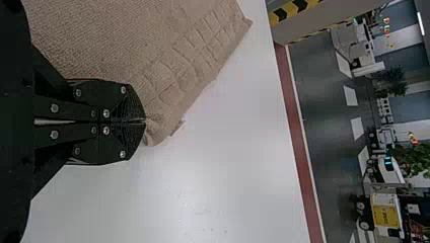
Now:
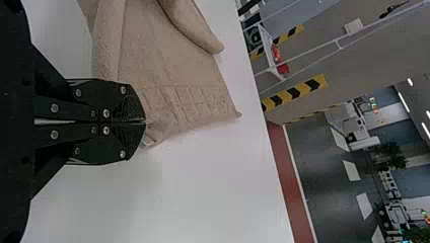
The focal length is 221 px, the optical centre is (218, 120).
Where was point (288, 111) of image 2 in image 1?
[292, 29]
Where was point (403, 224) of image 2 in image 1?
[389, 144]
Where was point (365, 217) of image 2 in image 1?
[356, 138]
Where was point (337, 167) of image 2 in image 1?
[336, 93]
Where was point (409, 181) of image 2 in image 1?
[404, 108]
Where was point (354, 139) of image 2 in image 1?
[358, 65]
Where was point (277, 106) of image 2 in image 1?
[281, 22]
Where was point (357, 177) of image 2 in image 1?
[355, 103]
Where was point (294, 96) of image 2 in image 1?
[300, 9]
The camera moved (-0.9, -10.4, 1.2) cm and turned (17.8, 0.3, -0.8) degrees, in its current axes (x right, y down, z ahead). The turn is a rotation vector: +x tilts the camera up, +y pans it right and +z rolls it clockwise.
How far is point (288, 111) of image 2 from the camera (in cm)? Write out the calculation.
Same point in image 1: (292, 29)
Lens distortion: small
Without the rotation = (292, 29) rotated by (-17.8, -0.3, 0.8) degrees = (286, 103)
Shift in y = 103 − 111 = -8 px, too small to triangulate
Depth by eye ≈ 252.4 cm
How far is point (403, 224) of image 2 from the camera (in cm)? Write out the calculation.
Same point in image 1: (389, 144)
Lens distortion: small
Without the rotation = (389, 144) rotated by (-17.8, -0.3, 0.8) degrees = (402, 221)
Shift in y = 221 − 224 = -3 px, too small to triangulate
Depth by eye ≈ 694.8 cm
